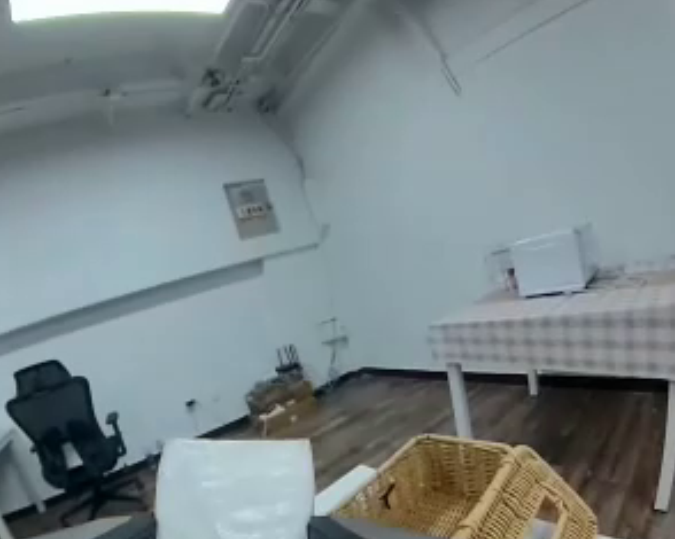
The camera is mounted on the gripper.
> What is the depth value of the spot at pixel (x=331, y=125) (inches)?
around 124.4 in
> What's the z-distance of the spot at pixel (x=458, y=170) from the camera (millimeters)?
around 2456 mm
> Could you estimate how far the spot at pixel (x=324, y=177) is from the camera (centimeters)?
around 338.3 cm
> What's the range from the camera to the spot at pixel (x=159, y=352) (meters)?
around 2.456 m
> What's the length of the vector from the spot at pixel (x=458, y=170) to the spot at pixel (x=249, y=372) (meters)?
around 2.275 m
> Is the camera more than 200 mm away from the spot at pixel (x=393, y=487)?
yes
